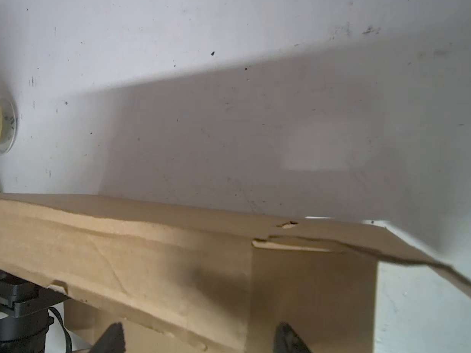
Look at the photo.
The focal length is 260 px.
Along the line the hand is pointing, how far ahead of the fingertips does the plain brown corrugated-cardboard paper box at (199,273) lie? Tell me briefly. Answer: The plain brown corrugated-cardboard paper box at (199,273): 2.0 centimetres.
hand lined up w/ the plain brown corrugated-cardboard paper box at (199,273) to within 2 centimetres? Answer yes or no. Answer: Yes.
